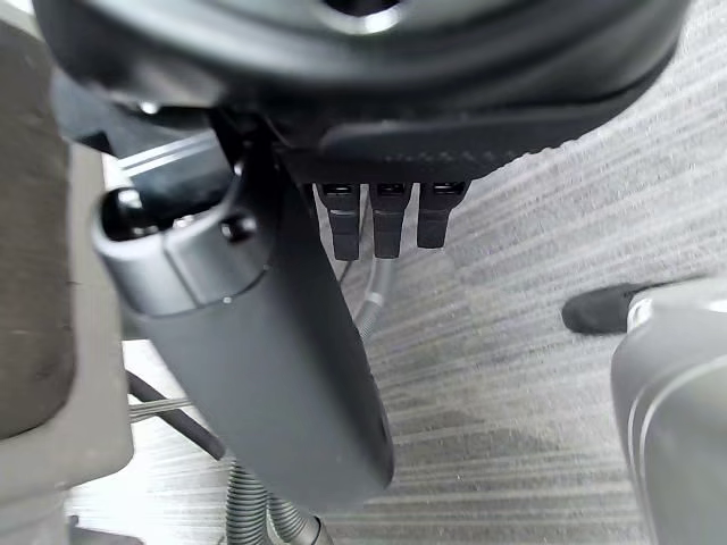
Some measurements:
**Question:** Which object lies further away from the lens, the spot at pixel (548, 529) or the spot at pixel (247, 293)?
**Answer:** The spot at pixel (548, 529).

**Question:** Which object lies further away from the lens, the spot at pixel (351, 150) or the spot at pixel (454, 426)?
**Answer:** The spot at pixel (454, 426).

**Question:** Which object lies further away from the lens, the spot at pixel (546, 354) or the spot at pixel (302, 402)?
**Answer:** The spot at pixel (546, 354).

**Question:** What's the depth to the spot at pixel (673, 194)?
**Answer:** 495 millimeters.

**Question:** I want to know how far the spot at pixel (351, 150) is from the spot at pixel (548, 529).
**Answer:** 742 millimeters.

